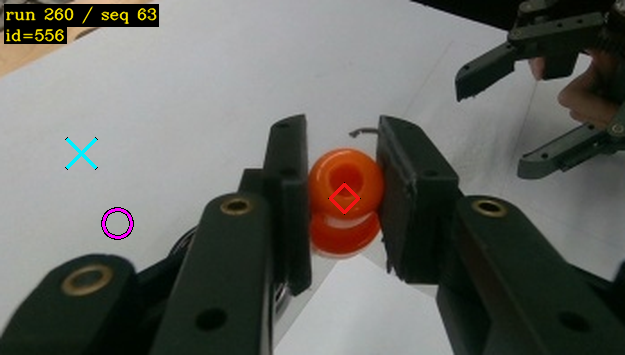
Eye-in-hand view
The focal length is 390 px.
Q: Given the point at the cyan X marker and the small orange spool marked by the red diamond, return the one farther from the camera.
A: The point at the cyan X marker.
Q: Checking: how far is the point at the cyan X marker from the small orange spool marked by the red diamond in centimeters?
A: 24.2 centimetres.
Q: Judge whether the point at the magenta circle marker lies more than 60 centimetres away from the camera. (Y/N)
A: N.
